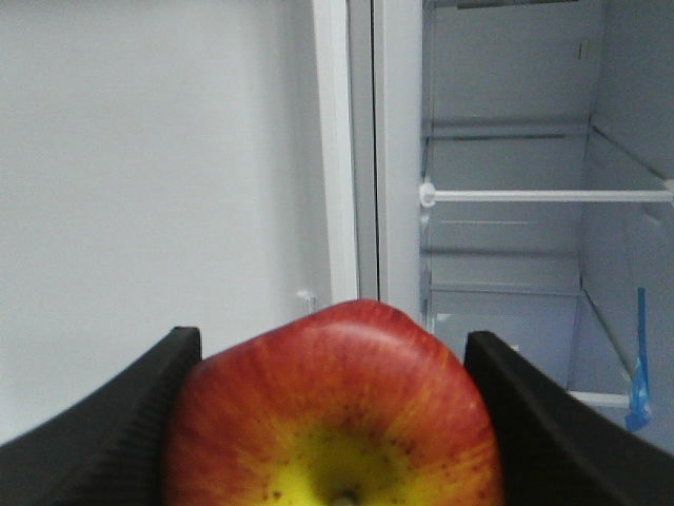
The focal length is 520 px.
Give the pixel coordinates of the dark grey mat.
No dark grey mat in view, so I can't say.

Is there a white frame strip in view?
yes

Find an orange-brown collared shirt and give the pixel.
I can't answer that: there isn't an orange-brown collared shirt in the photo.

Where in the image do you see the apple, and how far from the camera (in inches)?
(x=332, y=423), 3.4 inches

